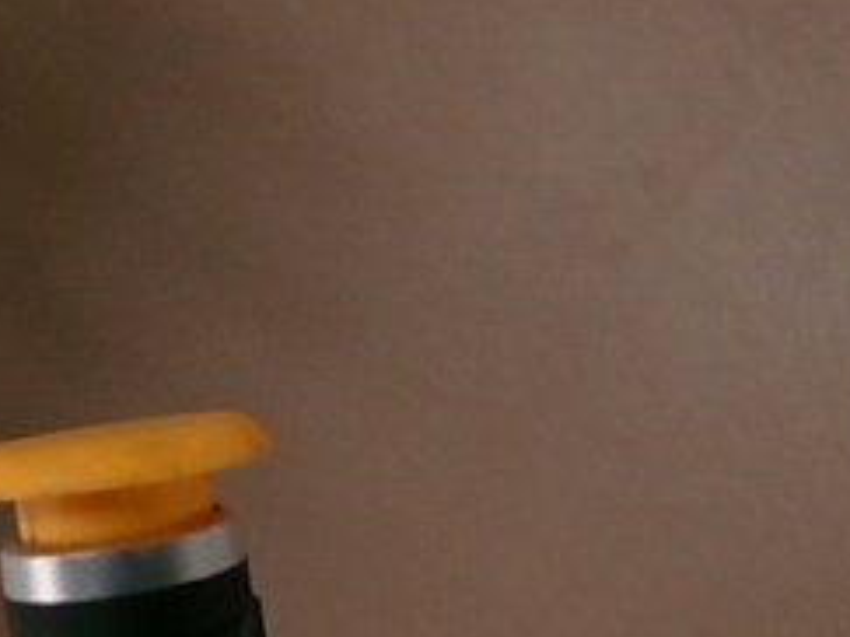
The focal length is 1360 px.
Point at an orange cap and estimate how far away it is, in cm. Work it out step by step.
Position in the image: (120, 484)
Opposite edges: (101, 429), (118, 543)
Size in pixels = sqrt((118 - 101)^2 + (543 - 429)^2) = 115 px
True size ≈ 1.3 cm
Depth = focal length * true size / size in pixels = 1360 * 1.3 / 115 = 15.4 cm
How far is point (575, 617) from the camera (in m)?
0.554
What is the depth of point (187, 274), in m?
0.548
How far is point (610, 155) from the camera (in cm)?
51.9
